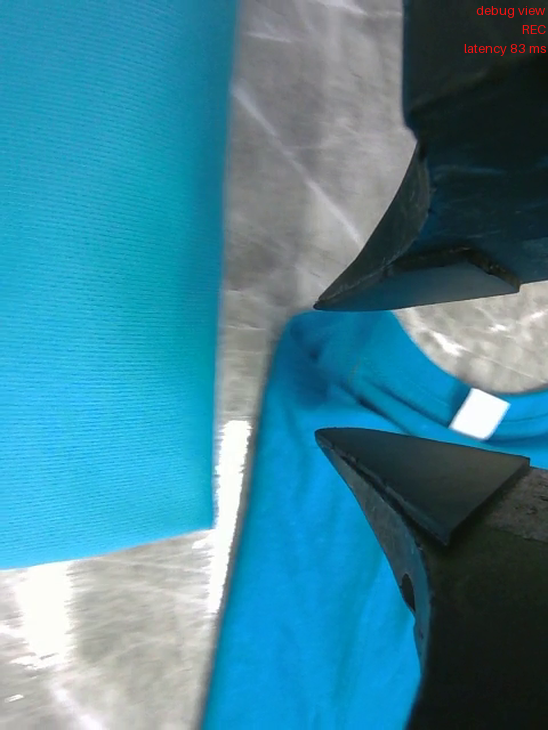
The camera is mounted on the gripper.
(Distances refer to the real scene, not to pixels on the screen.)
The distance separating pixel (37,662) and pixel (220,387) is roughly 110 mm.
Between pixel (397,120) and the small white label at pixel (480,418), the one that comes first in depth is pixel (397,120).
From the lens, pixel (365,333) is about 184 mm away.
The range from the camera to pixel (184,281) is 123 mm.
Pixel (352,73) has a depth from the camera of 166 mm.
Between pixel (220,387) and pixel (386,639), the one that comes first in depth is pixel (220,387).
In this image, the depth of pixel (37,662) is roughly 148 mm.
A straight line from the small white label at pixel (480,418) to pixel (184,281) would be 161 mm long.
